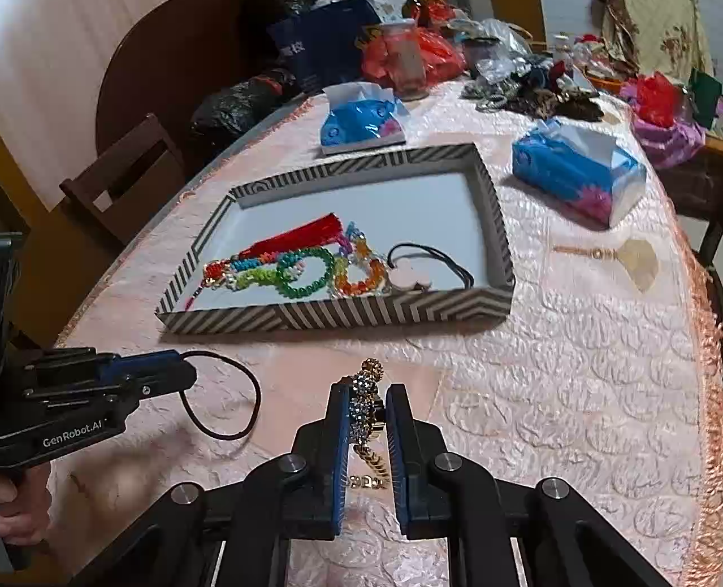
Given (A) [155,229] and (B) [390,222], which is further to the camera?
(A) [155,229]

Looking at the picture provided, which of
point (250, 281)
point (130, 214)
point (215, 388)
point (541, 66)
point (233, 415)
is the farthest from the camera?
point (130, 214)

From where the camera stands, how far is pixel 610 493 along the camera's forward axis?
0.463ft

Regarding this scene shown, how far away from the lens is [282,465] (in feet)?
0.242

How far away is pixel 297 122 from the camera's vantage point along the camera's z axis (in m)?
0.698

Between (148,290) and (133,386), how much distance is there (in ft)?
1.011

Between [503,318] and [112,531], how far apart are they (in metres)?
0.379

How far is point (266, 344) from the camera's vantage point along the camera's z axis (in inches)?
11.48

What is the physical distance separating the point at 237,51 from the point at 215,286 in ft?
4.407

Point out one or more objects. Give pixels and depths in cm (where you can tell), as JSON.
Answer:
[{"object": "striped tray", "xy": [334, 313], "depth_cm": 26.6}, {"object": "black-cord pendant", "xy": [411, 274]}, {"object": "black cord necklace", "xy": [221, 402]}, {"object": "gold chain bracelet", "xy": [368, 402]}, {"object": "gold fan-shaped hairpin", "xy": [622, 255], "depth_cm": 24.8}]

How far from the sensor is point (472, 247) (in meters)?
0.301

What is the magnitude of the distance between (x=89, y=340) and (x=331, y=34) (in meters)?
0.861

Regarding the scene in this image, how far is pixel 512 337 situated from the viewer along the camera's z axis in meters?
0.235

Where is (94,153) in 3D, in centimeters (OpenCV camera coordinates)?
(-89.2, -48.0, 84.2)

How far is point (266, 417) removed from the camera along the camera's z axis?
242 mm

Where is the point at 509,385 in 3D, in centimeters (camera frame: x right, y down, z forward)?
(9.8, 6.0, 21.1)

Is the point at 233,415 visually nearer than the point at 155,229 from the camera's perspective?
Yes

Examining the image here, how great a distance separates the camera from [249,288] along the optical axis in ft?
1.137
